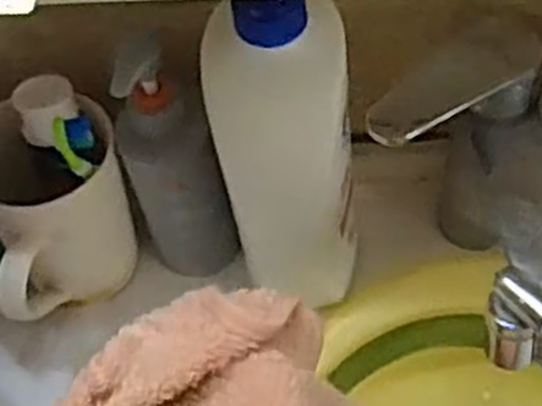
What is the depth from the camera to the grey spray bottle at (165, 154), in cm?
50.7
